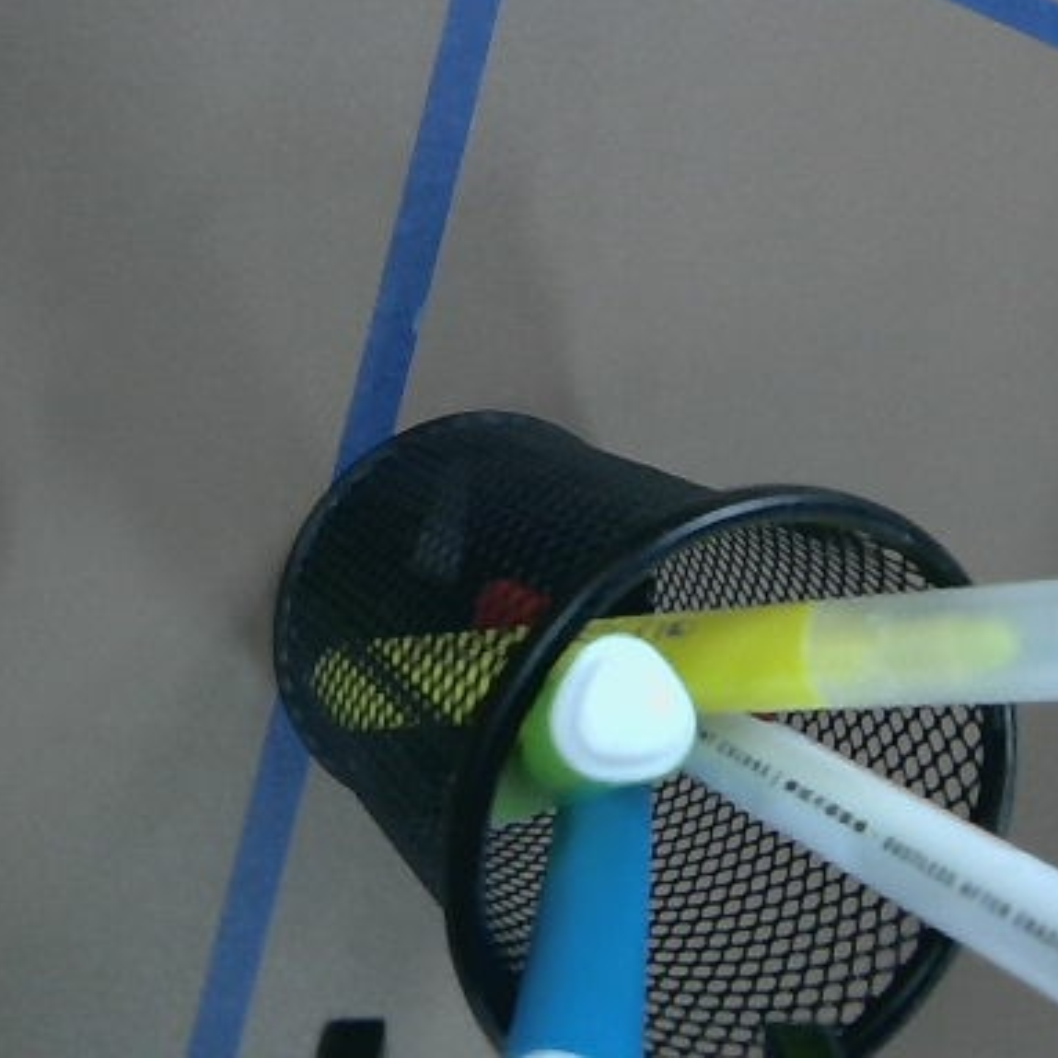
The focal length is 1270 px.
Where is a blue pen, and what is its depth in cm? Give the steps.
Location: (584, 990)
Endpoints: (536, 919), (646, 923)
Size in pixels = sqrt((646 - 536)^2 + (923 - 919)^2) = 110 px
True size: about 1.2 cm
Distance = focal length * true size / size in pixels = 1270 * 1.2 / 110 = 13.9 cm
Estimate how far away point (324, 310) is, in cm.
23.7
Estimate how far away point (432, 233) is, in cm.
24.4
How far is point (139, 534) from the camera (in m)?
0.23
